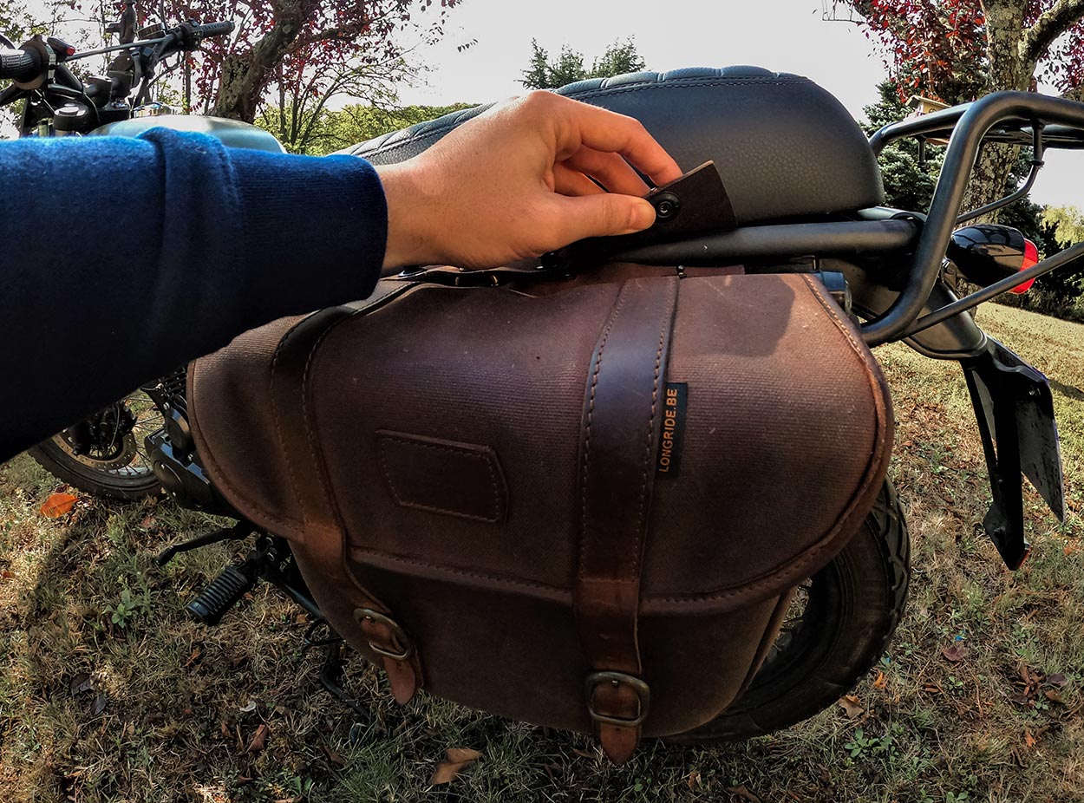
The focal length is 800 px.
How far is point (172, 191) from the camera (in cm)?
36.4
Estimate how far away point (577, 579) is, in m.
0.462
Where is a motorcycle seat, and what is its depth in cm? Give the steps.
Location: (721, 127)
Opposite edges: (348, 148), (872, 153)
Apparent size = √((872 − 348)² + (153 − 148)²) = 524 px
Actual size ≈ 35.8 cm
Depth = focal length × actual size ÷ apparent size = 800 × 35.8 ÷ 524 = 54.7 cm
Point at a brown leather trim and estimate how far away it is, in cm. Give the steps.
Location: (619, 499)
Opposite edges: (606, 752), (636, 281)
Apparent size = √((636 − 606)² + (752 − 281)²) = 472 px
Actual size ≈ 26.1 cm
Depth = focal length × actual size ÷ apparent size = 800 × 26.1 ÷ 472 = 44.2 cm
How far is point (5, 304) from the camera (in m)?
0.339
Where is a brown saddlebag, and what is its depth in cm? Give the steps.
Location: (558, 482)
Opposite edges: (206, 466), (878, 487)
Apparent size = √((878 − 206)² + (487 − 466)²) = 672 px
Actual size ≈ 39.2 cm
Depth = focal length × actual size ÷ apparent size = 800 × 39.2 ÷ 672 = 46.7 cm
